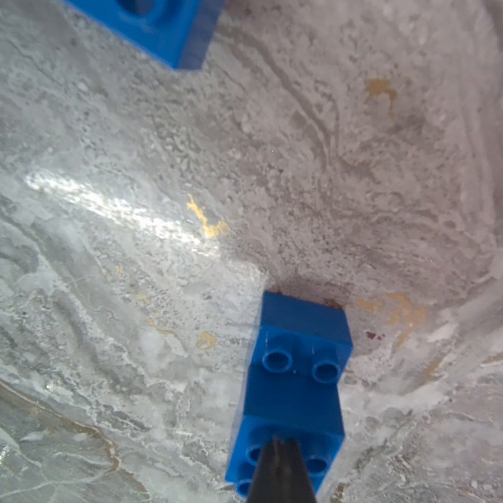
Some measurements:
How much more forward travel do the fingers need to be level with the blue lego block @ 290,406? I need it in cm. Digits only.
1.2
